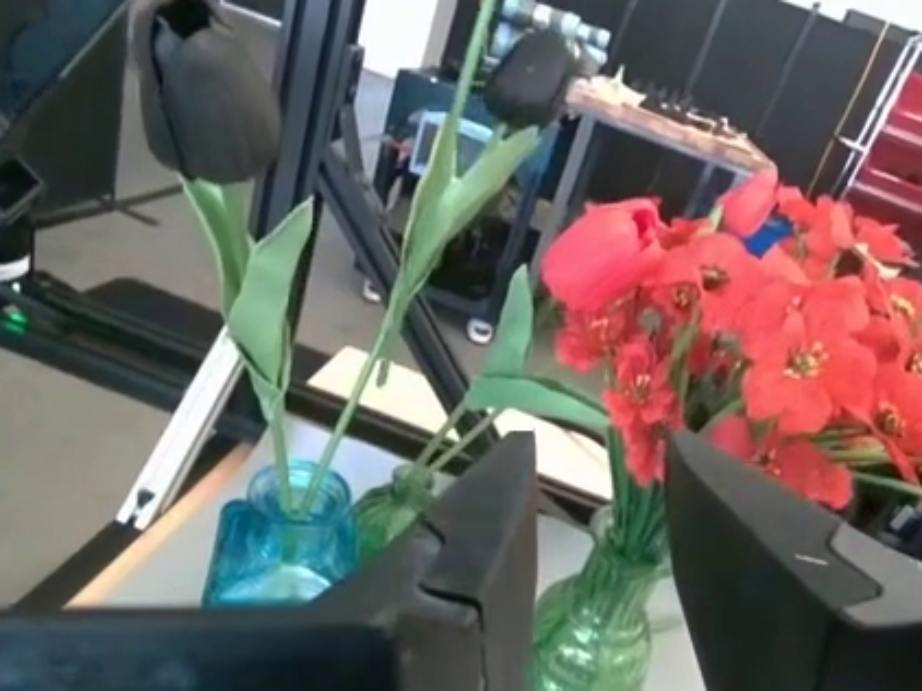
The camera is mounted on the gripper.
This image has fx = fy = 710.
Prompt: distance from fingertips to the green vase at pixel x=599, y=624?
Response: About 283 mm

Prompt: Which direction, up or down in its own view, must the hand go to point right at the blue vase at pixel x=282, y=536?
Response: Down

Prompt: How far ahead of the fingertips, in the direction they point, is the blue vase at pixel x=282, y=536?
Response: About 164 mm

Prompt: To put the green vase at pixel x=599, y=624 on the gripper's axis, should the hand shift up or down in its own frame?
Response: Down

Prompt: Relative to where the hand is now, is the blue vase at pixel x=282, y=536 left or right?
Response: Left

